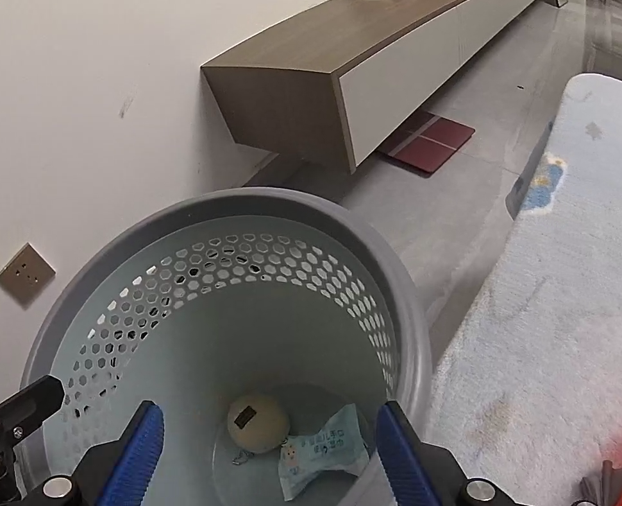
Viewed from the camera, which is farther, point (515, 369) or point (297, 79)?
point (297, 79)

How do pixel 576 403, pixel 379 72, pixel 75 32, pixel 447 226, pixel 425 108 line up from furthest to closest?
pixel 425 108 > pixel 447 226 > pixel 379 72 > pixel 75 32 > pixel 576 403

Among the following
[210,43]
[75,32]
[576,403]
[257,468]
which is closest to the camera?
[576,403]

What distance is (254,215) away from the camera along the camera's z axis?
28.1cm

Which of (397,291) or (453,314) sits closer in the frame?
(397,291)

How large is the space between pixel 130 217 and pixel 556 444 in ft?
2.498

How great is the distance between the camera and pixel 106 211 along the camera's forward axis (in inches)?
26.46

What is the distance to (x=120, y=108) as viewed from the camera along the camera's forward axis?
62.2 centimetres

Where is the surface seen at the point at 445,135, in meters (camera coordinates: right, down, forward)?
(0.375, -0.335, 1.021)

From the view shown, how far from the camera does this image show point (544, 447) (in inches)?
5.80

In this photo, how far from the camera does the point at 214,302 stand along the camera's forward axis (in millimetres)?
342

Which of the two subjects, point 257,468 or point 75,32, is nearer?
point 257,468

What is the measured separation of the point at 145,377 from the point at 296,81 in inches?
19.95

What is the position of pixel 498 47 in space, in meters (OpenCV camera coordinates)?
(0.843, -0.941, 1.448)

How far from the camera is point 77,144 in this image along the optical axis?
1.911 ft

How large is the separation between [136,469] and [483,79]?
1.512 meters

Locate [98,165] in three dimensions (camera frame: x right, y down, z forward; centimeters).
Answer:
(-37.5, -17.2, 62.8)

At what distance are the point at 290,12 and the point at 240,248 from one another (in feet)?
2.576

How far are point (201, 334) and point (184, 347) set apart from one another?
20 mm

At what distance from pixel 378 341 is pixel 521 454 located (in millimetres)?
123

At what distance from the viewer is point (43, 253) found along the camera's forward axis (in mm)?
590

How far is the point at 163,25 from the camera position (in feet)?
2.021

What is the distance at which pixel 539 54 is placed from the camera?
1.401 metres
